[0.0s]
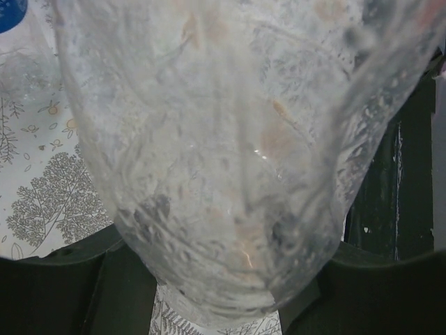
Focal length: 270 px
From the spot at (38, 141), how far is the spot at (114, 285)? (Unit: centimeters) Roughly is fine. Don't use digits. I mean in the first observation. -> Twenty-five centimetres.
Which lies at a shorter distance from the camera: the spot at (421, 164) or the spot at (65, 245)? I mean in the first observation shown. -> The spot at (65, 245).
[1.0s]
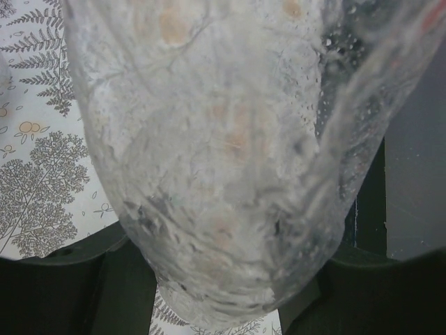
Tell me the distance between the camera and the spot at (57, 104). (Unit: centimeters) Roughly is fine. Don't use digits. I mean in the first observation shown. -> Twenty-eight centimetres.
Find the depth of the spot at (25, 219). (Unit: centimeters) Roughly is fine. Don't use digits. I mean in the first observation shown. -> Twenty-five centimetres.
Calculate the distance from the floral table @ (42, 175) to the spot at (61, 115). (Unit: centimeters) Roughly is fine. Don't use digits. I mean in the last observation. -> Six centimetres.
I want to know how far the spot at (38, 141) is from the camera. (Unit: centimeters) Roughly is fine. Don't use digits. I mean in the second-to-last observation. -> Twenty-seven centimetres.
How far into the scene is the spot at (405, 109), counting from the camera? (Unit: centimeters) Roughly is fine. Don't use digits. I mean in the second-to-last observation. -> Thirty-nine centimetres.
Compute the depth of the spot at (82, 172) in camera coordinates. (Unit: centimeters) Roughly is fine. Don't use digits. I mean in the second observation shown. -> Twenty-six centimetres.
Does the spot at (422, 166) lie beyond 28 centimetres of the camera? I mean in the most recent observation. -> Yes.
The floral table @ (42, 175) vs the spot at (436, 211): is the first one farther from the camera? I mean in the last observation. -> No.
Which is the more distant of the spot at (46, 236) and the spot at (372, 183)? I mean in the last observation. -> The spot at (372, 183).
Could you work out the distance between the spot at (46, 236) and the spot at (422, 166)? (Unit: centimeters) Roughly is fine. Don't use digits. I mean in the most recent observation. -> Fifty-three centimetres.
